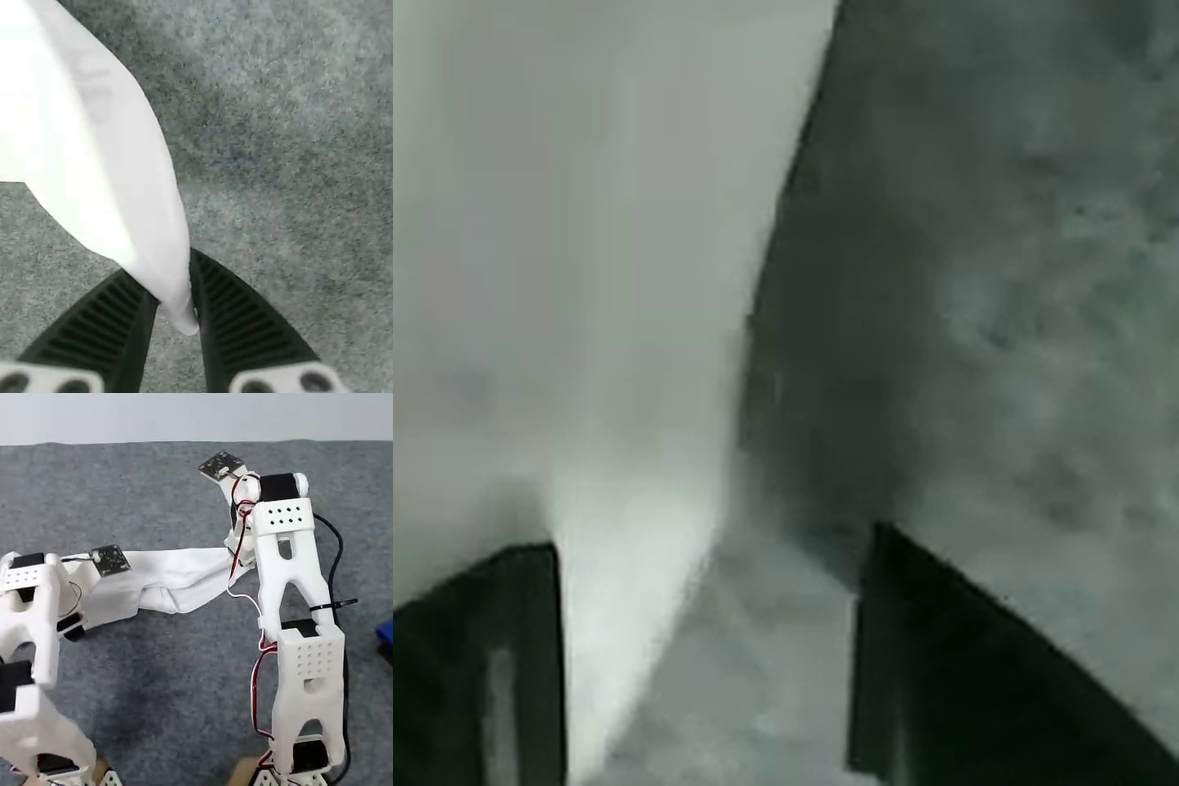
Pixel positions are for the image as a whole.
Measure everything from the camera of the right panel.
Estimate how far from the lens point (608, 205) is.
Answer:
14.2 centimeters
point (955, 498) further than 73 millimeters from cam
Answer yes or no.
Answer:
yes
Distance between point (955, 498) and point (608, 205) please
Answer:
4.0 centimeters
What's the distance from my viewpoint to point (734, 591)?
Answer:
13.7 centimeters
